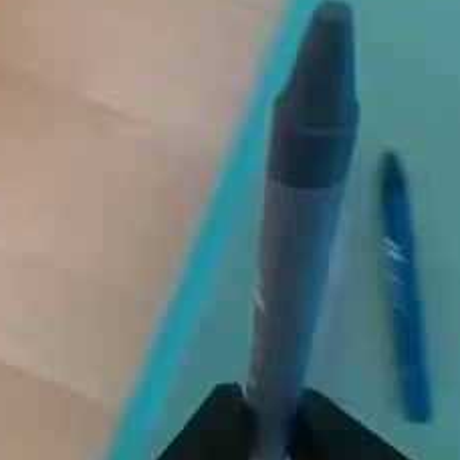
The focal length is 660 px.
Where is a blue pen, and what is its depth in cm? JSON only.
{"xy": [398, 237], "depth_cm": 21.8}
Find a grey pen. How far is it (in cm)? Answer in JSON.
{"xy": [313, 113], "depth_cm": 6.9}
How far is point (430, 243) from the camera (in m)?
0.22
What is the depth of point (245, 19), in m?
0.22
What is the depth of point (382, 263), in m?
0.22
